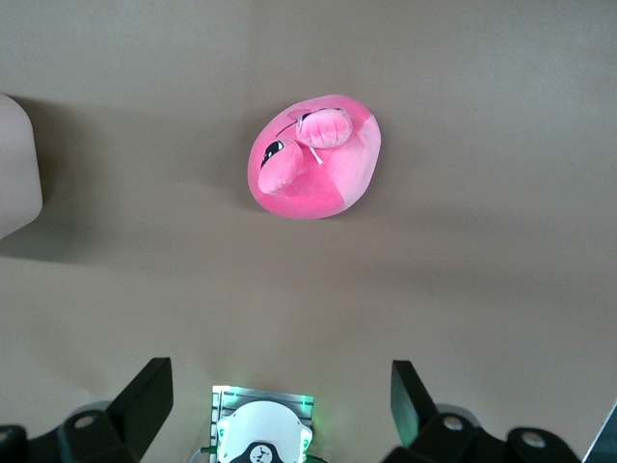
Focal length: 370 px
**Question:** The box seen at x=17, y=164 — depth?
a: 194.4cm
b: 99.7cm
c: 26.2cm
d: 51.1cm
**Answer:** d

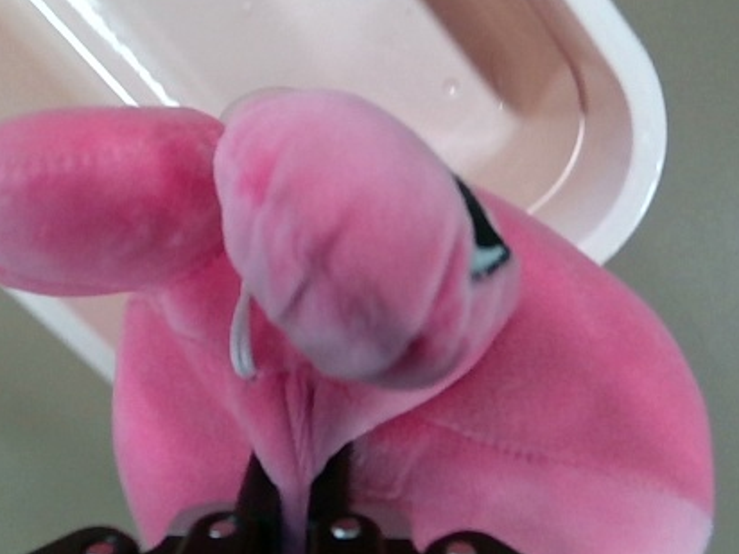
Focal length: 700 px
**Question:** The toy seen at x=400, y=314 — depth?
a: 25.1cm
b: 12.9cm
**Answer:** b

